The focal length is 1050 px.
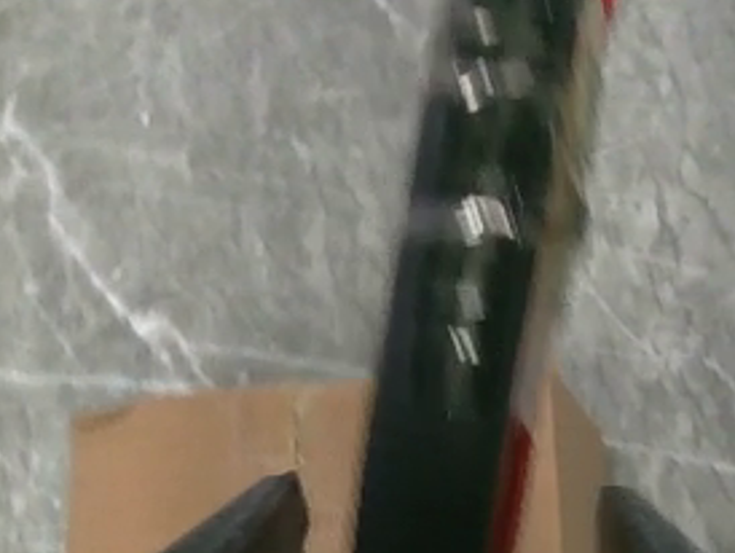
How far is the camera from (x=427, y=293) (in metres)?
0.118

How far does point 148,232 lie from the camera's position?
498 millimetres

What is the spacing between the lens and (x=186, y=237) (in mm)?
490

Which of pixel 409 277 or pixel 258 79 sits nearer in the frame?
pixel 409 277

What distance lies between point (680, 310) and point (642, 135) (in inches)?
3.02

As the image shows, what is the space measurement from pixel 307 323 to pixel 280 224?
0.161 feet

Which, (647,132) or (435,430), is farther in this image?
(647,132)

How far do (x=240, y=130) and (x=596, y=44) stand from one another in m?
0.381

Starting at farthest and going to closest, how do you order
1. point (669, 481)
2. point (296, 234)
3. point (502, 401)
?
point (296, 234) → point (669, 481) → point (502, 401)

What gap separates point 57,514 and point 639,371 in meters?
0.259

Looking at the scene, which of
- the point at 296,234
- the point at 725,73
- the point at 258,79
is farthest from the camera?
the point at 258,79

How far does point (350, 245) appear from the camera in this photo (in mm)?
460

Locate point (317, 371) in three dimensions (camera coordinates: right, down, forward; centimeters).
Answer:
(-2.0, 4.1, 44.7)

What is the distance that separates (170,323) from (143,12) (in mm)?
162

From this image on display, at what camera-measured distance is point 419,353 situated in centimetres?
11.7

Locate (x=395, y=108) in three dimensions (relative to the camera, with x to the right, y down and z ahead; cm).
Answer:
(1.4, -7.3, 47.4)

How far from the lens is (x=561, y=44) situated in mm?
120

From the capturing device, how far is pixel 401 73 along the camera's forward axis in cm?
47.9

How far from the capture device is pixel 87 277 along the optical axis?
50.2cm

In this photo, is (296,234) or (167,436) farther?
(296,234)

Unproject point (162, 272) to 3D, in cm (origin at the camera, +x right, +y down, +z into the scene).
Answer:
(-9.1, -0.1, 48.9)

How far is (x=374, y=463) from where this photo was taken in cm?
11.6

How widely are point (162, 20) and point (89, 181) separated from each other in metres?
0.086
